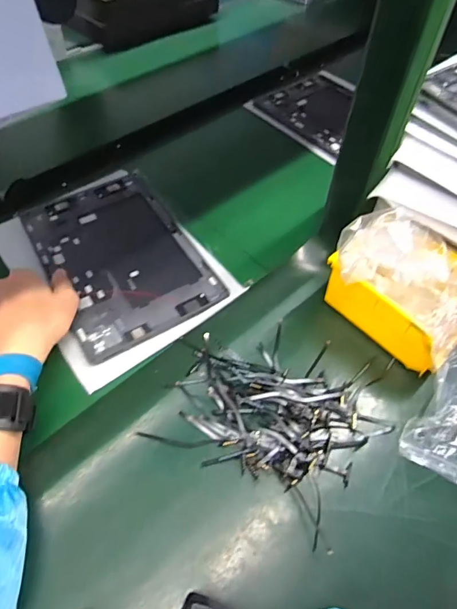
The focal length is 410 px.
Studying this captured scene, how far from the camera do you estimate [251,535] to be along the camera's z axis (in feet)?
1.097

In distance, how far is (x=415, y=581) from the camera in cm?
31.6

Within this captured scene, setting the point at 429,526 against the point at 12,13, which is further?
the point at 12,13

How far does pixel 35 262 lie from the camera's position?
0.489m

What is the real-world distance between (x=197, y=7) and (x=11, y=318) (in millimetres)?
837

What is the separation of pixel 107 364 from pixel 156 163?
0.328 metres

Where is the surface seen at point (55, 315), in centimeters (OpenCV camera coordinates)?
(-16.8, 1.0, 40.0)

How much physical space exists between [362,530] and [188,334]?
0.770 feet

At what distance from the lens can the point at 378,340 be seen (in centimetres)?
42.6

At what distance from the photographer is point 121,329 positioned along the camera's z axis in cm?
43.7

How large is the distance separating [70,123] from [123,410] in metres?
0.692

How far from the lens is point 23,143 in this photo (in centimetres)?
76.5

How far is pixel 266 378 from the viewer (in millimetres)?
397

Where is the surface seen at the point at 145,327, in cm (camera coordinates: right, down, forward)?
(-8.9, 2.5, 43.9)

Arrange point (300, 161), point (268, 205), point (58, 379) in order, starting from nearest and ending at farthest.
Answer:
point (58, 379) → point (268, 205) → point (300, 161)

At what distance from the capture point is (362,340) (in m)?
0.436

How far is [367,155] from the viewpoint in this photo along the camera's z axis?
1.280ft

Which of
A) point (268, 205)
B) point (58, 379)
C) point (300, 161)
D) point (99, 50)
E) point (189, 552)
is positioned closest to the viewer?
point (189, 552)

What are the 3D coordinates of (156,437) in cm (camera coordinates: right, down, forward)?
(-6.4, 11.8, 36.8)

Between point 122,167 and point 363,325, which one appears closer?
point 363,325

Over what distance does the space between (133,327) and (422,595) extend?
0.341m

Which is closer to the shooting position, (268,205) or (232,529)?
(232,529)

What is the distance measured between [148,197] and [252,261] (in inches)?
7.01
